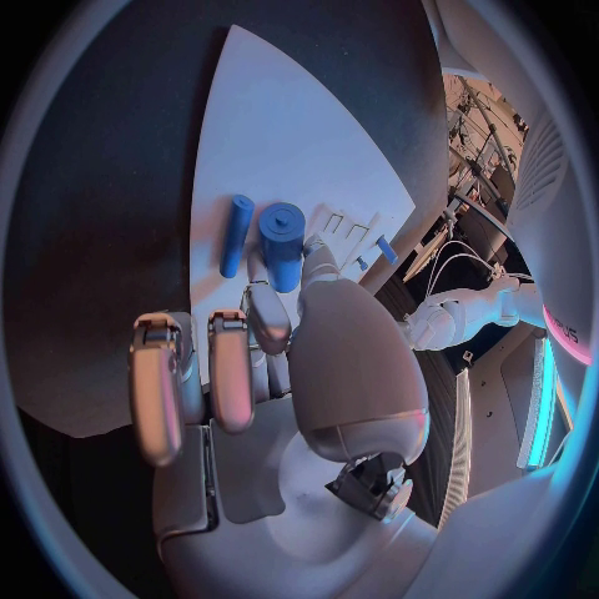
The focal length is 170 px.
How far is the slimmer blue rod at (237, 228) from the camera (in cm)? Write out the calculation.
Actual size ≈ 4.9 cm
Edges: (227, 278), (245, 196)
Size in pixels = sqrt((245 - 227)^2 + (278 - 196)^2) = 84 px
Depth = focal length * actual size / size in pixels = 170 * 4.9 / 84 = 9.9 cm
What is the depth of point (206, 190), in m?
0.08
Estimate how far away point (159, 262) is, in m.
0.09
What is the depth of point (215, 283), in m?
0.14
